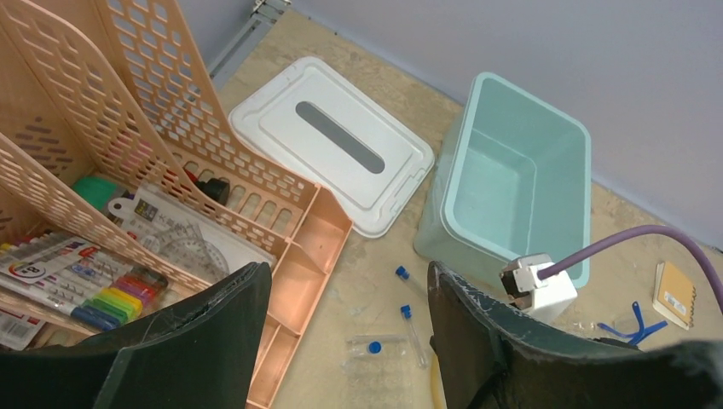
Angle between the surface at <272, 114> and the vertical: 88 deg
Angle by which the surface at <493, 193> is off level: 1 deg
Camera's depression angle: 60 deg
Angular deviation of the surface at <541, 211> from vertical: 2 deg
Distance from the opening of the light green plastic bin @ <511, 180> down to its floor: 14.1 centimeters
